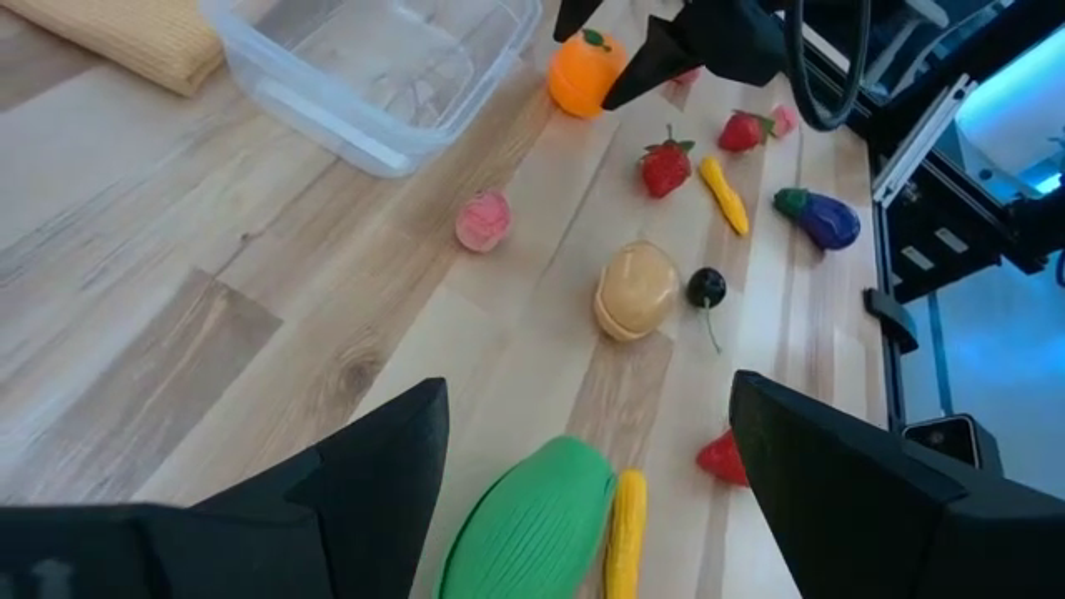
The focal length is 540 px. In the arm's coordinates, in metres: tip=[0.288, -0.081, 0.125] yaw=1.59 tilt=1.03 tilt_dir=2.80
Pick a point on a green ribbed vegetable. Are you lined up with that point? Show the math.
Green ribbed vegetable: pixel (533, 516)
Spot straight below the gripper: (391, 519)
Error right in the picture ~ 0.039 m
Error up in the picture ~ -0.002 m
Picture right, in the arm's axes = (cos(yaw), sin(yaw)) = (cos(1.59), sin(1.59)) = (-0.019, 1.000)
Picture up, in the arm's axes = (-sin(yaw), cos(yaw)) = (-1.000, -0.019)
Move = error right * picture right + error up * picture up = 0.039 * (-0.019, 1.000) + (-0.002) * (-1.000, -0.019) = (0.001, 0.039) m
Target = tip + move = (0.288, -0.081) + (0.001, 0.039) = (0.289, -0.042) m
Distance to move = sqrt(0.001**2 + 0.039**2) = 0.039 m
Lined up (within 0.02 m)? 0.039 >= 0.02, so no
